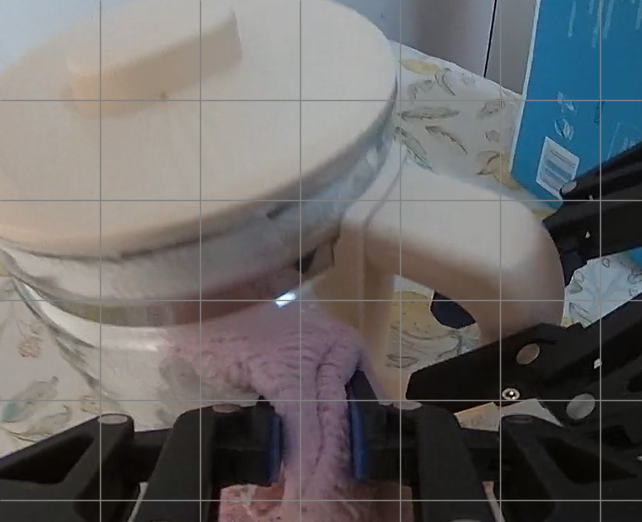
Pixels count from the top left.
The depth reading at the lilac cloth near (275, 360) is 12.5 cm.
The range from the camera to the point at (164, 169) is 11.8 cm.
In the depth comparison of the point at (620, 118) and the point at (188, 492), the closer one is the point at (188, 492).
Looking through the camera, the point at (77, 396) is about 26.7 cm away.
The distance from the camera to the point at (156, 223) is 10.6 cm.
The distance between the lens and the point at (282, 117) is 13.1 cm.
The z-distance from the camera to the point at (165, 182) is 11.5 cm.
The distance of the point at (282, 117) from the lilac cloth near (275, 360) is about 6.1 cm.
